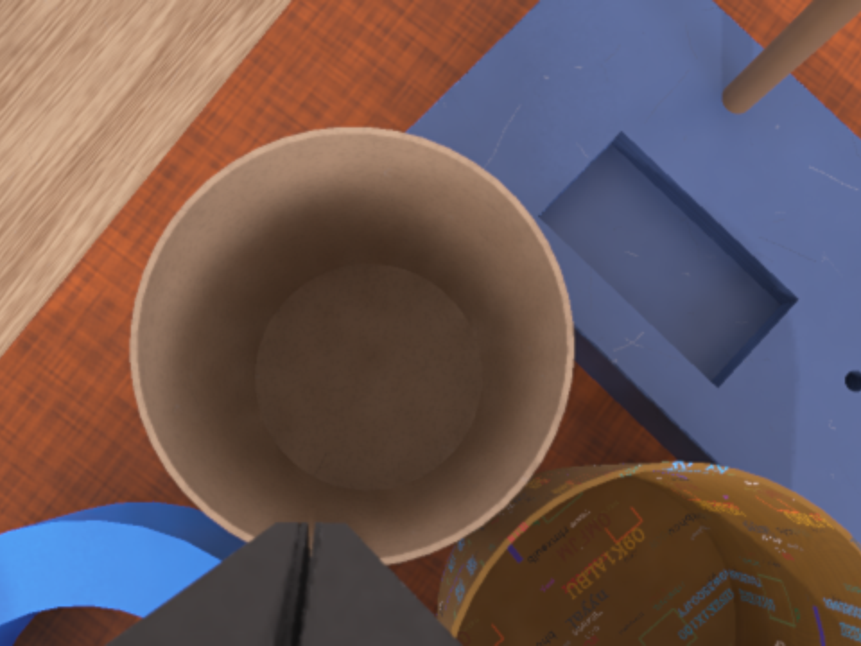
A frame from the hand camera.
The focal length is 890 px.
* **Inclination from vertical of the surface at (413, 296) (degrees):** 90
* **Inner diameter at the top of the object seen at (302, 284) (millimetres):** 70
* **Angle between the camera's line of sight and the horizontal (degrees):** 83
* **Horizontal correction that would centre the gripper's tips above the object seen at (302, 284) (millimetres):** 32
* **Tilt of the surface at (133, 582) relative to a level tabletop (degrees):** 0
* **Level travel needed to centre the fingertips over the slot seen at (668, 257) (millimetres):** 103
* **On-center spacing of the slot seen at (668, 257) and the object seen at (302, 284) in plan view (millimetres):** 84
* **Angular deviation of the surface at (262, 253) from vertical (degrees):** 2
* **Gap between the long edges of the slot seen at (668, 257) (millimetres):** 33
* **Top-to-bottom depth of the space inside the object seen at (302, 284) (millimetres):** 106
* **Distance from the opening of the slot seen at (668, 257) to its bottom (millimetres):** 11
